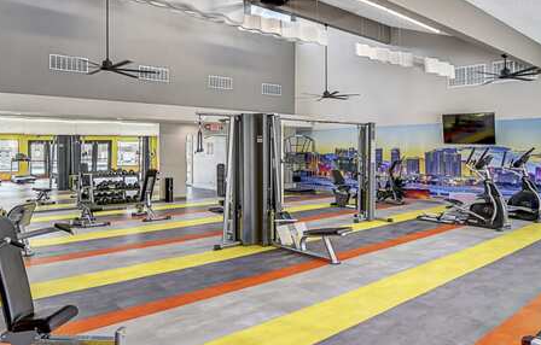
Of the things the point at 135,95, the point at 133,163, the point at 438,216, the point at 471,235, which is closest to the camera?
the point at 471,235

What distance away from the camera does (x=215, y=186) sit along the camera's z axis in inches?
631

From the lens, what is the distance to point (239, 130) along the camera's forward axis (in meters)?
6.80

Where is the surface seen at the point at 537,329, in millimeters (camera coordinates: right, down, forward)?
(2259, 1327, 3494)

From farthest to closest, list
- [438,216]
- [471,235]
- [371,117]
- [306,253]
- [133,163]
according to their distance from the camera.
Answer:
[133,163] → [371,117] → [438,216] → [471,235] → [306,253]

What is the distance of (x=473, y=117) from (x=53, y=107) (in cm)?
1026

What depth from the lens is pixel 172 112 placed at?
11.4 meters

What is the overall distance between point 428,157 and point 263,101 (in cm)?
530

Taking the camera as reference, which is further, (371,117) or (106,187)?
(371,117)

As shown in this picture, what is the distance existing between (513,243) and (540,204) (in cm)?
261

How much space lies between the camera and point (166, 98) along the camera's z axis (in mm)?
11299

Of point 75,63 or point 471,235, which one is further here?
point 75,63

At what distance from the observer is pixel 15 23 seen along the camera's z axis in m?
9.17

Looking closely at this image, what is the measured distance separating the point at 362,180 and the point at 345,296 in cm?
460

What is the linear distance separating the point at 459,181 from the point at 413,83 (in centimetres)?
309

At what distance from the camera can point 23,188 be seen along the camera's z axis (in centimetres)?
1487

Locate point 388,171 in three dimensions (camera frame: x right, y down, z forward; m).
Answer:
(3.56, -0.03, 12.44)

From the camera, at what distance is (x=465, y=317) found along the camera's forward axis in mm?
3779

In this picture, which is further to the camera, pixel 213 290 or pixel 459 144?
pixel 459 144

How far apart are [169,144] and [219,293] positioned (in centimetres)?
872

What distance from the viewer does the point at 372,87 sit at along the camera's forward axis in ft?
42.3

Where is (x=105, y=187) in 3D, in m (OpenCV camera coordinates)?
(-4.22, 0.37, 10.95)

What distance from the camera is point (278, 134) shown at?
6.71 m
